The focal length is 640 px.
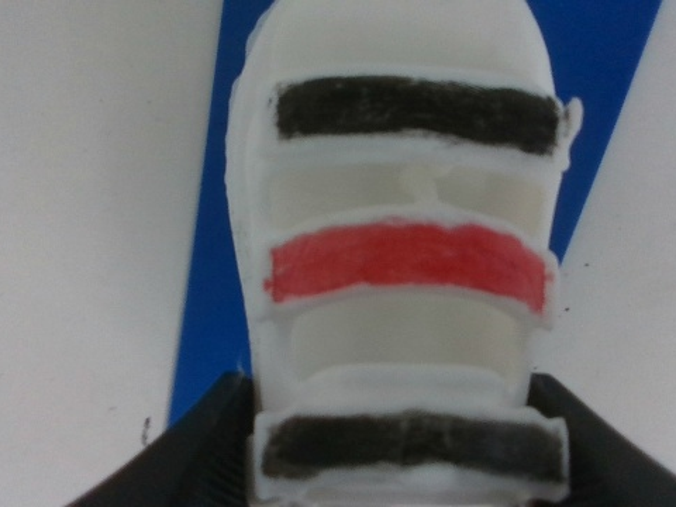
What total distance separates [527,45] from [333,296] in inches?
3.50

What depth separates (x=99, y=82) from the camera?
16.5 cm

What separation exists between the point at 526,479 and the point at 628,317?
0.10 meters

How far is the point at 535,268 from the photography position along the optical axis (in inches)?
6.28

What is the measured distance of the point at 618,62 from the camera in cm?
14.7

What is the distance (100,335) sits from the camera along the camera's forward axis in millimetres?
193

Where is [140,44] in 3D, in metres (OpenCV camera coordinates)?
(-0.049, -0.052, 0.161)

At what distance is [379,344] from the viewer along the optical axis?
87mm

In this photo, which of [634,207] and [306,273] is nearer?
[306,273]

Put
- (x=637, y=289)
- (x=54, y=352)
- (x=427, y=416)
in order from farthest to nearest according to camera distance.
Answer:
(x=54, y=352) → (x=637, y=289) → (x=427, y=416)

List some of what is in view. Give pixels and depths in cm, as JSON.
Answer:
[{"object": "shoe", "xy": [403, 261], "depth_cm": 8.7}, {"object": "mat", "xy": [209, 283], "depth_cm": 18.5}]

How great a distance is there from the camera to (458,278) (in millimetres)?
88

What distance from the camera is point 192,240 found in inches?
7.05

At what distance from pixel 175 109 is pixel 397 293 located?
4.03 inches

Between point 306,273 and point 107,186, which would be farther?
point 107,186

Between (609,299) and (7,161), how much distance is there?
6.53 inches

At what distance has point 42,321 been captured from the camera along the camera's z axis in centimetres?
19.3

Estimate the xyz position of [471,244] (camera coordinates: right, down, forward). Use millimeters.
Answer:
(19, -1, 89)
